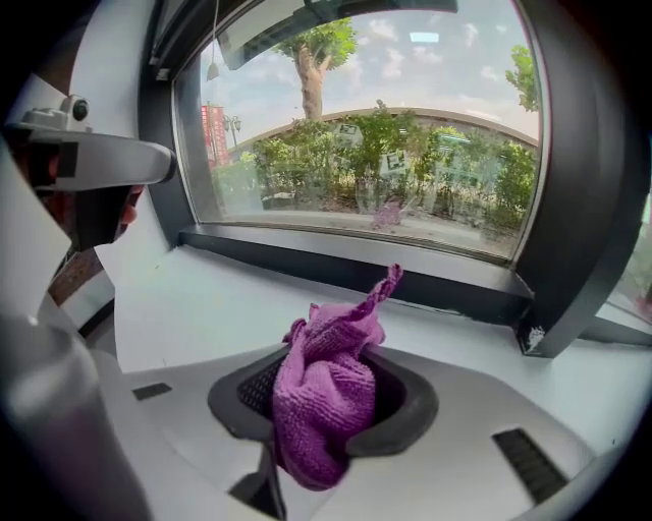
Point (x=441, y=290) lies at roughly 150 mm from the camera.
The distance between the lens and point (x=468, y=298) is 138 mm.
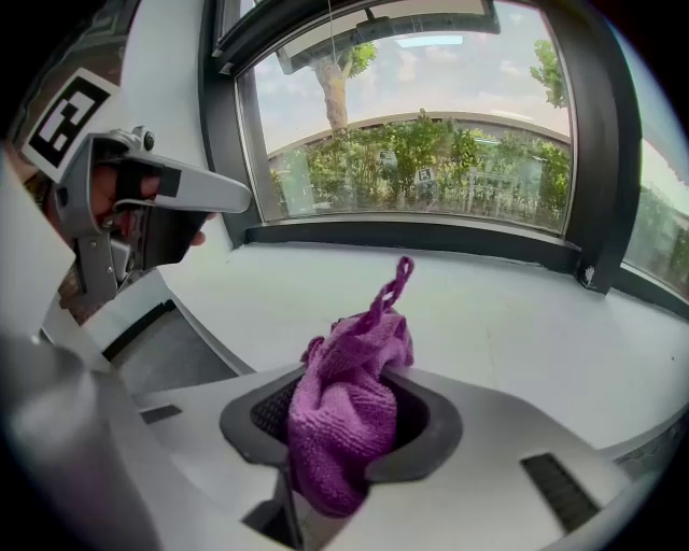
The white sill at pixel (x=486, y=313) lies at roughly 145 mm from the camera.
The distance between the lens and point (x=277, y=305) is 210 mm.
